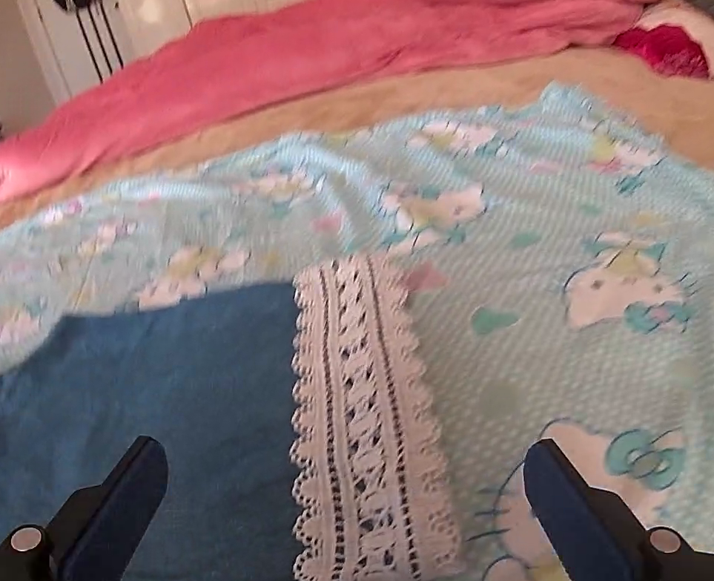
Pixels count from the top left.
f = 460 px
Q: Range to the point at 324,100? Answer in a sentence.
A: From the viewpoint of this photo, the point at 324,100 is 72.8 centimetres away.
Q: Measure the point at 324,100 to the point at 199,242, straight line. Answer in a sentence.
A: From the point at 324,100 to the point at 199,242 it is 42.5 centimetres.
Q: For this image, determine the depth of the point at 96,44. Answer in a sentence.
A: The distance from the camera to the point at 96,44 is 265.5 centimetres.
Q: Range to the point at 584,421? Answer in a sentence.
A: The z-distance from the camera to the point at 584,421 is 19.3 centimetres.
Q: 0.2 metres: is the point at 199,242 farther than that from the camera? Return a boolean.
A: True
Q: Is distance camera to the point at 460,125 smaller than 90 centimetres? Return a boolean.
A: True
